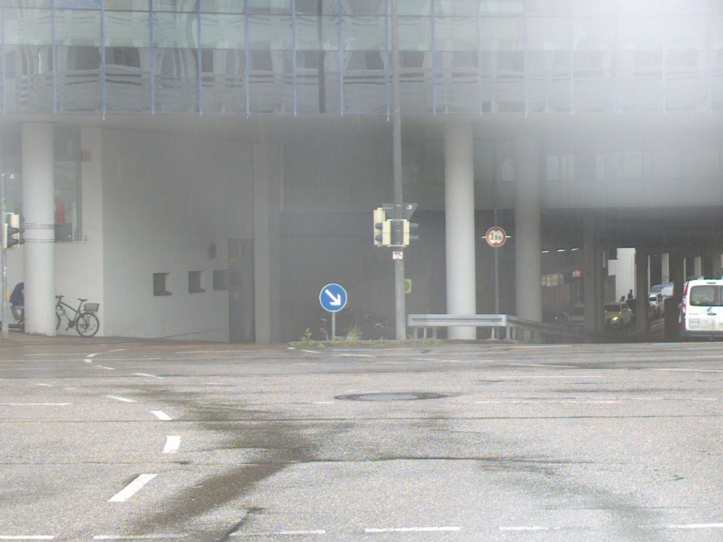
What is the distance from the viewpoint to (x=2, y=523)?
10.1 meters

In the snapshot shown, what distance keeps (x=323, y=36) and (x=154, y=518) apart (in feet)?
119

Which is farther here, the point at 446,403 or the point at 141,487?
the point at 446,403

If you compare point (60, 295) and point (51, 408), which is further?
point (60, 295)

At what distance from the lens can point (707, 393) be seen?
63.9 ft

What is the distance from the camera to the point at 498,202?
58616 mm

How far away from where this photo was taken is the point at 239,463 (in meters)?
13.5

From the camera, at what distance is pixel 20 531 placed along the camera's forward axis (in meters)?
9.98

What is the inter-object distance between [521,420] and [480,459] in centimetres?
318

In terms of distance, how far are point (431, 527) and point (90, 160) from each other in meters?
40.9

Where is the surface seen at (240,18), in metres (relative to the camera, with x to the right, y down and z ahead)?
(-3.03, -6.28, 45.75)

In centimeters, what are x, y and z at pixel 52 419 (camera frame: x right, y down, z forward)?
(-297, 142, 1766)

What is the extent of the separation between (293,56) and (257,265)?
1442 centimetres

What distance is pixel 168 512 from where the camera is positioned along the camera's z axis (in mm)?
10497

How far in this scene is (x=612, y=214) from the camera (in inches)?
2623

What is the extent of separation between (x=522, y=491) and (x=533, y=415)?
5.58 meters

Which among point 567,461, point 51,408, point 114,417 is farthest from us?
point 51,408

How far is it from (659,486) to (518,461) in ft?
5.74

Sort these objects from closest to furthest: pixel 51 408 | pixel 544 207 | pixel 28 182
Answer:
pixel 51 408
pixel 28 182
pixel 544 207

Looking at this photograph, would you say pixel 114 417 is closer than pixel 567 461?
No

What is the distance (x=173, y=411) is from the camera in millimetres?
18408

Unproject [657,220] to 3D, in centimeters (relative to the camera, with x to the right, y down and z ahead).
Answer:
(1095, -187, 6740)

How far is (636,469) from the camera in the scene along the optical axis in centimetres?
1250
